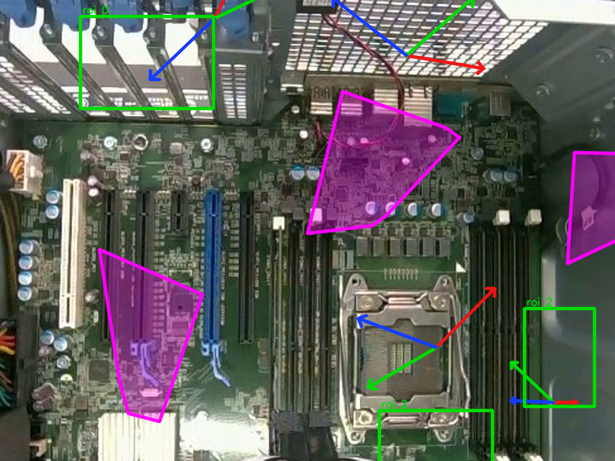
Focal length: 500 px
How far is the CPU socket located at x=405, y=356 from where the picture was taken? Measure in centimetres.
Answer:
Approximately 31.0cm
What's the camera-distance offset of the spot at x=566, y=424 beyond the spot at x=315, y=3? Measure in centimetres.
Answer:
Approximately 12.0cm
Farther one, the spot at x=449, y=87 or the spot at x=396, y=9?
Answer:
The spot at x=449, y=87
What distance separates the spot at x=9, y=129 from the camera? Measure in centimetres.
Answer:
Approximately 28.8cm
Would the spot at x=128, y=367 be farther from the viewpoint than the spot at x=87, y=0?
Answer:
Yes
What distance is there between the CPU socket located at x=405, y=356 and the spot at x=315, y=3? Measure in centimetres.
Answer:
Approximately 21.5cm
